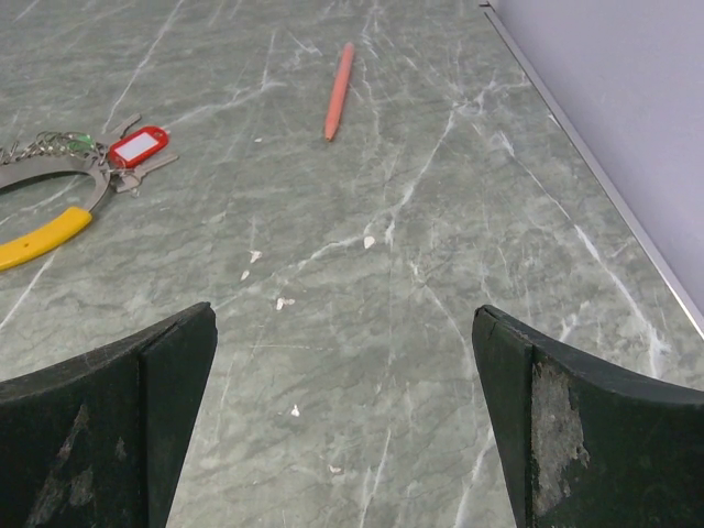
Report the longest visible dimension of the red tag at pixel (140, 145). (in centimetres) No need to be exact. 5 centimetres
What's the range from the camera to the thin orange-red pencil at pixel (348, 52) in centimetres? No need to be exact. 42 centimetres
